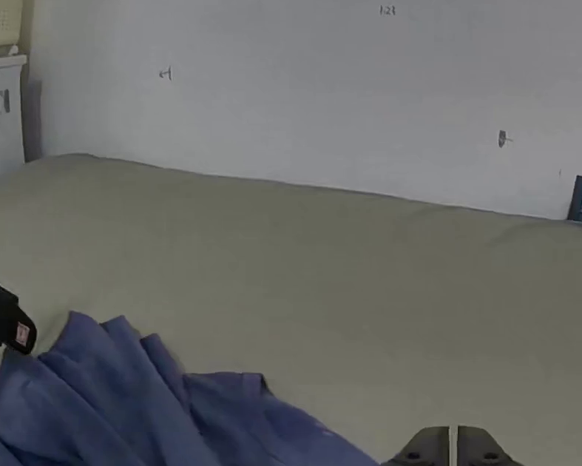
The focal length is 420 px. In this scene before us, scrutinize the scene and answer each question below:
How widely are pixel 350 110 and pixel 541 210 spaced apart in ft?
1.897

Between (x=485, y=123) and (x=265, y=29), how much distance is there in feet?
2.077

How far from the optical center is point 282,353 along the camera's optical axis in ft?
1.523

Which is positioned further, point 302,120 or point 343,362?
point 302,120

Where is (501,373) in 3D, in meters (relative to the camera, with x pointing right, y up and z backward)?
(0.225, -0.159, -0.405)

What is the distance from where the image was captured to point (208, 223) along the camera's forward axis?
2.753 feet

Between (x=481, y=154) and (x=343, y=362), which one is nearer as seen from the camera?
(x=343, y=362)

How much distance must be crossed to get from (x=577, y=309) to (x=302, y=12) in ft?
3.118

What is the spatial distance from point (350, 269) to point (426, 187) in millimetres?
511

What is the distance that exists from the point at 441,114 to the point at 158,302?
0.792m

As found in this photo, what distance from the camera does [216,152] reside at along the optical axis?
1234mm

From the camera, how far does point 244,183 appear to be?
1124 millimetres

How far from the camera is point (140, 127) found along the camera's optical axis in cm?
129.9

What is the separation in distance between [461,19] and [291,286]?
30.13 inches

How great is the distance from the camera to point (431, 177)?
1.044 meters

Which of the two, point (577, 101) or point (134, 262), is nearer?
point (134, 262)

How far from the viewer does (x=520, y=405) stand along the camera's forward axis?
355mm

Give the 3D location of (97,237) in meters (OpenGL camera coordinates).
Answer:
(-0.370, -0.006, -0.762)

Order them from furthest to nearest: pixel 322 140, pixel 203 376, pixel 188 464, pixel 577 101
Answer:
pixel 322 140, pixel 577 101, pixel 203 376, pixel 188 464

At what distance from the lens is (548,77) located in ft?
2.784

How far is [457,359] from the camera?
1.436ft

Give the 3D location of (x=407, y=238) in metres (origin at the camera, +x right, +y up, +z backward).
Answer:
(0.220, -0.010, -0.777)

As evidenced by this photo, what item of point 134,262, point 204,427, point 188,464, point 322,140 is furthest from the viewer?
point 322,140
